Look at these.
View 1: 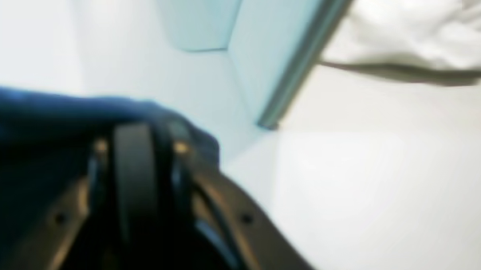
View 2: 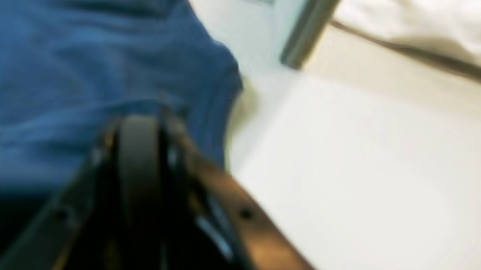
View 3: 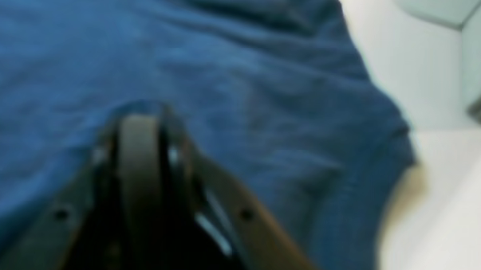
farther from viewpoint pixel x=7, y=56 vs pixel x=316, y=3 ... Pixel x=316, y=3.
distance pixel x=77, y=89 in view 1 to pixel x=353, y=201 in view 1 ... 0.263 m.
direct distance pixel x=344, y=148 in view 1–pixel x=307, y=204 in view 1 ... 0.076 m.
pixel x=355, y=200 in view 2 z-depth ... 0.367 m.
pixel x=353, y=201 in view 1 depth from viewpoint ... 0.398 m.
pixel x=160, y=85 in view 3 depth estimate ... 0.288 m.
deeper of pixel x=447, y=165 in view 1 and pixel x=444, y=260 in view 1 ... Pixel x=447, y=165 in view 1.
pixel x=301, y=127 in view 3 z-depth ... 0.295 m.
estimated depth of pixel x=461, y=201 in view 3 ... 0.296 m.
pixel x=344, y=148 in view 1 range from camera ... 0.429 m.
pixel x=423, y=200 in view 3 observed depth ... 0.289 m.
